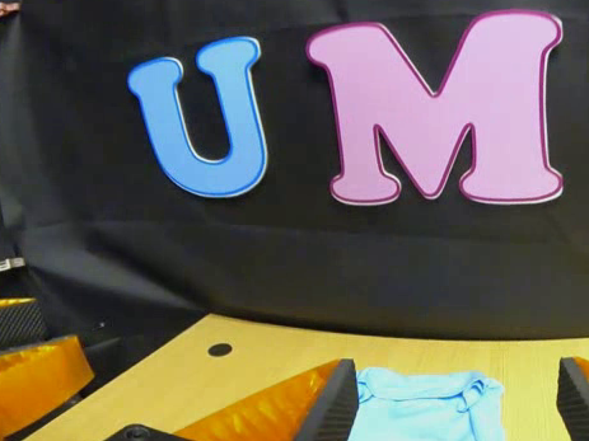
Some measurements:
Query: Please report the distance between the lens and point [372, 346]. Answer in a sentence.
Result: Point [372, 346] sits about 0.735 m away.
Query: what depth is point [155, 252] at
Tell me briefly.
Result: 0.828 m from the camera.
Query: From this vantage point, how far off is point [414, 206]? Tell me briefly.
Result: 0.584 m.
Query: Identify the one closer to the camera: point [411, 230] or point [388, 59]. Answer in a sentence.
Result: The nearer one is point [388, 59].
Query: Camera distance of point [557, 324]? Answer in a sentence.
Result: Point [557, 324] sits about 0.561 m away.
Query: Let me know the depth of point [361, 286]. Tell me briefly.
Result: Around 0.697 m.
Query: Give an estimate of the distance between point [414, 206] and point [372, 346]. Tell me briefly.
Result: Roughly 0.335 m in a straight line.
